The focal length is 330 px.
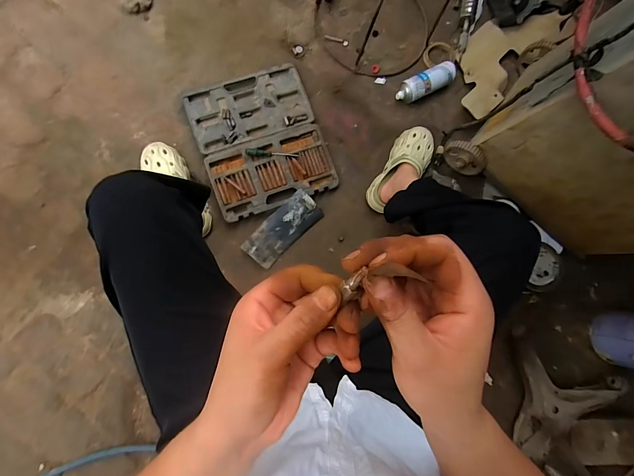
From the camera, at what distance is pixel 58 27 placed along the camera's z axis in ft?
3.11

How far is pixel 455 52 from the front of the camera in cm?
103.2

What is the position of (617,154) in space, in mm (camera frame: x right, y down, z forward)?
(592, -166, 658)

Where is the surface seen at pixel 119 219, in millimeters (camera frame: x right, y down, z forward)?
(-258, -24, 436)

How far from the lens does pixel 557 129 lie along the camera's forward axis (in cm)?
70.5

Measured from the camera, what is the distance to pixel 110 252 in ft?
1.39

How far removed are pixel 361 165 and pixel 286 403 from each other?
2.786ft

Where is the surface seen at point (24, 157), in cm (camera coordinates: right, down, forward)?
(-77.4, -21.3, 88.5)

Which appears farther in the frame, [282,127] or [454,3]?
[454,3]

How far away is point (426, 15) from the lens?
1.04 meters

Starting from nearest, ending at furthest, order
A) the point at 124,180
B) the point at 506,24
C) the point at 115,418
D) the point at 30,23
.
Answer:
the point at 124,180
the point at 115,418
the point at 30,23
the point at 506,24

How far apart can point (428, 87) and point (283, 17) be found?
1.591ft

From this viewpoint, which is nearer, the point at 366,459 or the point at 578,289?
the point at 366,459

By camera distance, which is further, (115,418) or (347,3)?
(347,3)

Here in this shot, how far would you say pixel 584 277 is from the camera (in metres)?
1.01

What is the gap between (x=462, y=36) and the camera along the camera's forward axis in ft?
3.41

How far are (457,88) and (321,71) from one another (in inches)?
16.49

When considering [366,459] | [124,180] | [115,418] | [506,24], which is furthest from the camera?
[506,24]

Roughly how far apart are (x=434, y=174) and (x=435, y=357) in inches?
32.62

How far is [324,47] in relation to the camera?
3.310 feet

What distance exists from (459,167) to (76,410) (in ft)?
3.91

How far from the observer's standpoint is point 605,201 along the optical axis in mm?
773

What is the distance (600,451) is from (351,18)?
1423mm
